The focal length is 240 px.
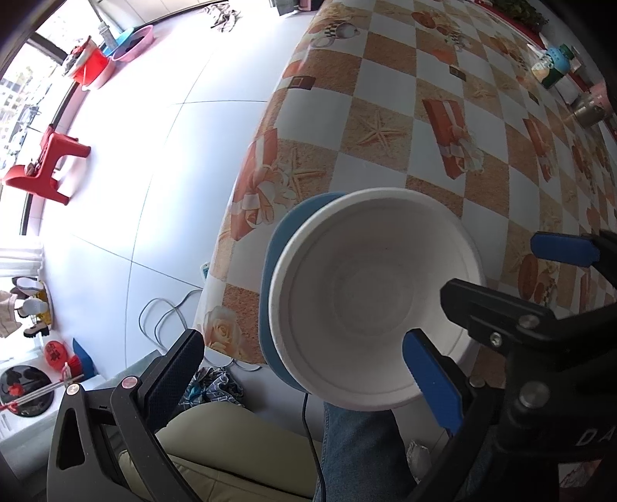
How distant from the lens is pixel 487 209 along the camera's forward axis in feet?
0.608

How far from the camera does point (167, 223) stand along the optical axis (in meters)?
0.858

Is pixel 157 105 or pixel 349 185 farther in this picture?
pixel 157 105

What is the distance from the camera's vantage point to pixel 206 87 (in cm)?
84.3

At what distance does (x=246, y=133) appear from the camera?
2.671 ft

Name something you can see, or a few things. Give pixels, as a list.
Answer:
- blue plate [267,309]
- white bowl [370,297]

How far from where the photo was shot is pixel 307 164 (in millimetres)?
209

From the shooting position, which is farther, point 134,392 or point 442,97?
point 442,97

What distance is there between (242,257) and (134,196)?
1041 mm

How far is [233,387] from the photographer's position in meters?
0.836

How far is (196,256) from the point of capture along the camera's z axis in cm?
84.0

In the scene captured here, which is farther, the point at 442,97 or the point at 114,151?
the point at 114,151

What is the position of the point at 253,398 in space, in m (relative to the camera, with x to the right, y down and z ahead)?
(-0.204, 0.542, 0.843)

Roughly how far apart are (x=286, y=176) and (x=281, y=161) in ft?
0.056

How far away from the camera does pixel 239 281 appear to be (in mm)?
240

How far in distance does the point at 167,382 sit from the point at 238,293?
0.566 feet

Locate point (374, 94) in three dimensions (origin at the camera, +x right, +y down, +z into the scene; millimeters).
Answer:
(74, -179, 200)

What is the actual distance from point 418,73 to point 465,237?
220 mm
